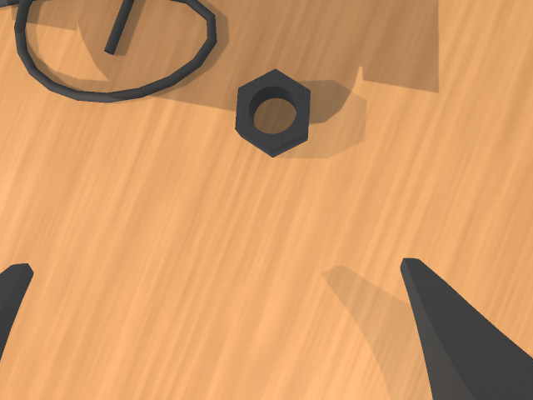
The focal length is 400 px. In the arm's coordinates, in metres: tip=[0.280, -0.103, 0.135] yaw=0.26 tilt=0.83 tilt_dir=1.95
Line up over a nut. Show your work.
Nut: at (266, 92)
Spot straight below the gripper: (245, 251)
Error right in the picture ≈ 0.010 m
Error up in the picture ≈ 0.058 m
Picture right, in the arm's axes = (cos(yaw), sin(yaw)) = (cos(0.26), sin(0.26)) = (0.966, 0.257)
Picture up, in the arm's axes = (-sin(yaw), cos(yaw)) = (-0.257, 0.966)
Move = error right * picture right + error up * picture up = 0.010 * (0.966, 0.257) + 0.058 * (-0.257, 0.966) = (-0.005, 0.059) m
Target = tip + move = (0.280, -0.103) + (-0.005, 0.059) = (0.275, -0.044) m
Distance to move = sqrt((-0.005)^2 + 0.059^2) = 0.059 m
Already lined up (within 0.02 m)? 0.059 >= 0.02, so no
